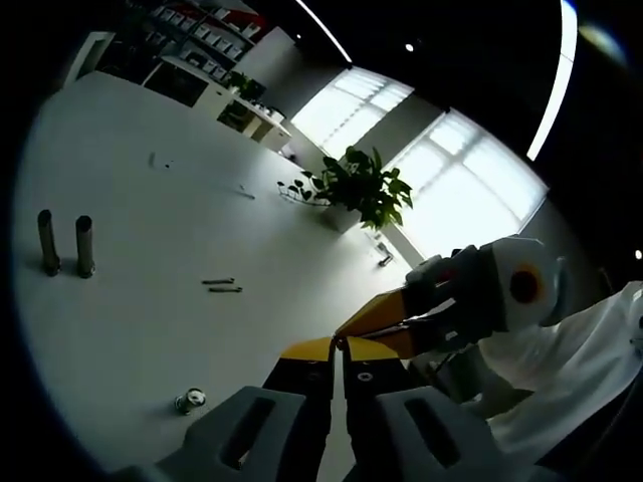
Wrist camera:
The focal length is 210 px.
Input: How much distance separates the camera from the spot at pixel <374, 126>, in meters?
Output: Maybe 2.756 meters.
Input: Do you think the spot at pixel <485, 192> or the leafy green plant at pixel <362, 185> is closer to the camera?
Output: The leafy green plant at pixel <362, 185> is nearer.
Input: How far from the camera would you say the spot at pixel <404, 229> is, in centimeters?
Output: It's about 250.0 centimeters away.
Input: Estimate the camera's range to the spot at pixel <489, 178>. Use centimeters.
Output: It's 203.2 centimeters away.
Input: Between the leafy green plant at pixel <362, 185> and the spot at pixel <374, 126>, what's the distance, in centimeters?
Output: Estimated: 253.1 centimeters.
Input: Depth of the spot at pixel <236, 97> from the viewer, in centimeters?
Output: The camera is 218.3 centimeters from the spot at pixel <236, 97>.
